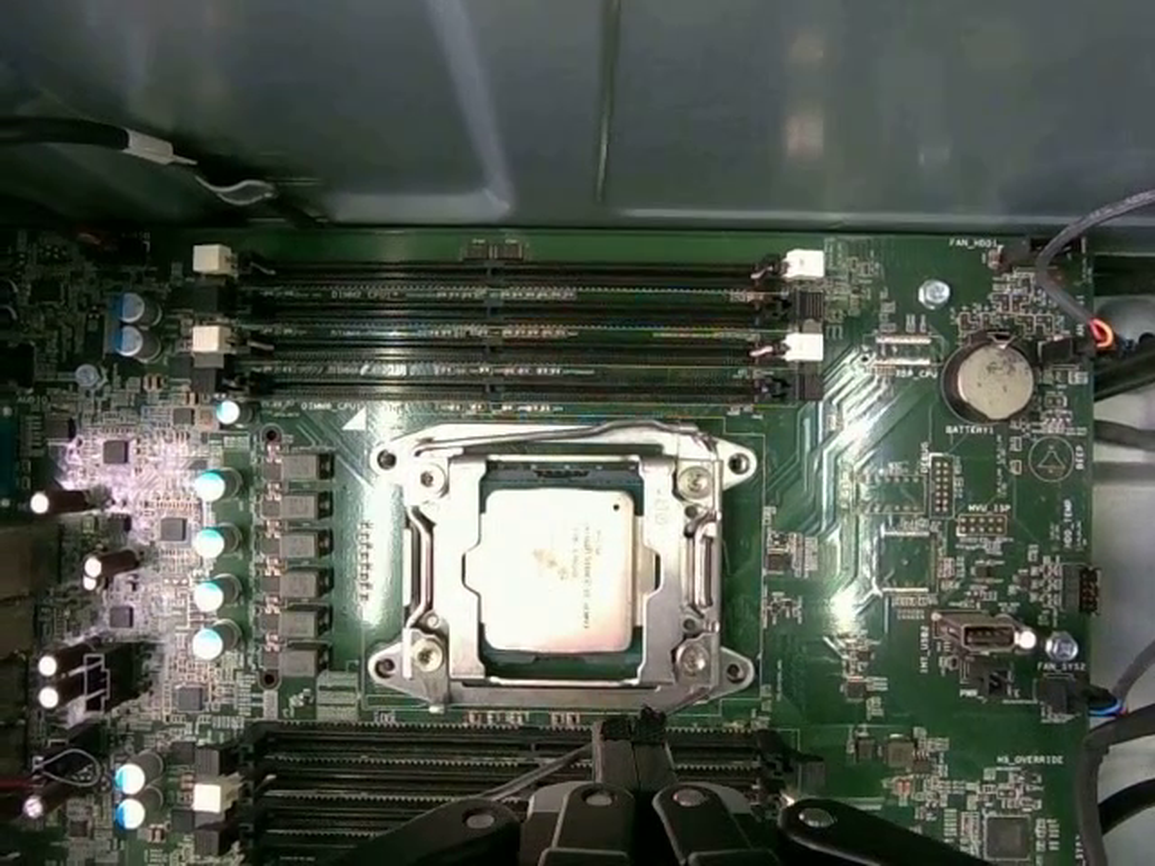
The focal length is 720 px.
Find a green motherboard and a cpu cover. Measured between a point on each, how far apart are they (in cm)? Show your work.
Green motherboard: at (867, 543), depth: about 19.1 cm
Cpu cover: at (684, 543), depth: about 18.5 cm
Difference across the image: about 5.0 cm
Depth difference = 19.1 - 18.5 = 0.6 cm
Total distance = sqrt(difference across the image^2 + depth difference^2) = sqrt(5.0^2 + 0.6^2) = 5.0 cm
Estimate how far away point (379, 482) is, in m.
0.192
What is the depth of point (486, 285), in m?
0.190
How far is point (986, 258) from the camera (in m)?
0.191
